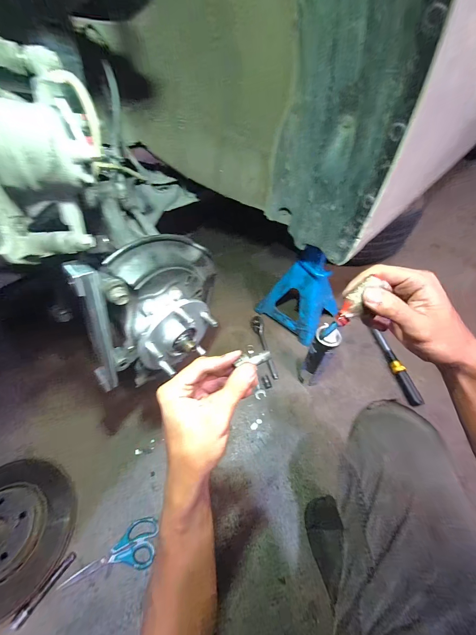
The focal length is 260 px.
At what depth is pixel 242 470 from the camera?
26.76 inches

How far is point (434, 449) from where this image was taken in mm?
327

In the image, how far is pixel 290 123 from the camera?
0.524 m

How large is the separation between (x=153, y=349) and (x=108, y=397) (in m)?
0.469

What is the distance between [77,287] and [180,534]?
28.9 centimetres

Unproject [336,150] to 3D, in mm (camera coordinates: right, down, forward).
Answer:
(190, -323, 509)

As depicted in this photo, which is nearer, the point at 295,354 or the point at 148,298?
the point at 148,298

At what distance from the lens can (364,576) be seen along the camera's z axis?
33.2cm

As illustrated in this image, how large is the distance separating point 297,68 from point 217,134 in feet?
0.716

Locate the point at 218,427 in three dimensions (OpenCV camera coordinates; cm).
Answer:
(-1.8, 10.4, 25.1)

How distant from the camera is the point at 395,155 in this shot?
1.373ft

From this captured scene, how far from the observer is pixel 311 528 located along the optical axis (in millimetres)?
605

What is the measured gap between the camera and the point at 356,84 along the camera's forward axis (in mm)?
412

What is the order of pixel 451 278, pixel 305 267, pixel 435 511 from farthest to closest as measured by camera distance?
pixel 451 278 > pixel 305 267 > pixel 435 511

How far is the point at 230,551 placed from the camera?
58.7 cm

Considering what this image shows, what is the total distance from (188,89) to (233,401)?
0.624 m

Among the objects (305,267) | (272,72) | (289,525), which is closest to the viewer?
(272,72)

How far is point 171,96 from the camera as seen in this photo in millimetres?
550

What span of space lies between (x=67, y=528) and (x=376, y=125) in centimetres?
101.1

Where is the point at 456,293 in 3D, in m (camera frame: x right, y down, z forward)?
(0.995, -0.109, 1.196)

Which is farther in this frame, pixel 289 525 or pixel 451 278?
pixel 451 278

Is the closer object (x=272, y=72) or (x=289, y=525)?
(x=272, y=72)

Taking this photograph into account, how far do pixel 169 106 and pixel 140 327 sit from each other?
492mm
